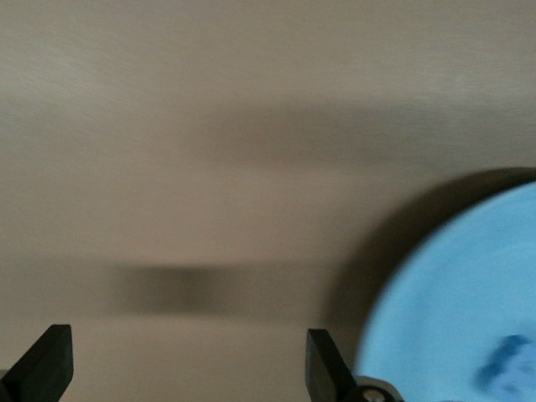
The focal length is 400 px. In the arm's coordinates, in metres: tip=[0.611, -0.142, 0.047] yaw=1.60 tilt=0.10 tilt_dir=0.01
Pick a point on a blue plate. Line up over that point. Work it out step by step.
Blue plate: pixel (452, 333)
Where the gripper would land: (195, 295)
Offset right in the image ≈ 0.134 m
Offset up in the image ≈ -0.021 m
Image right, in the arm's axes = (cos(yaw), sin(yaw)) = (cos(1.60), sin(1.60)) = (-0.029, 1.000)
Image up, in the arm's axes = (-sin(yaw), cos(yaw)) = (-1.000, -0.029)
Move = offset right · image right + offset up · image up = 0.134 · (-0.029, 1.000) + (-0.021) · (-1.000, -0.029) = (0.017, 0.135) m
Target = tip + move = (0.611, -0.142) + (0.017, 0.135) = (0.628, -0.007) m
Length of the move = √(0.017² + 0.135²) = 0.136 m
Already lined up (within 0.02 m)? 0.136 ≥ 0.02, so no
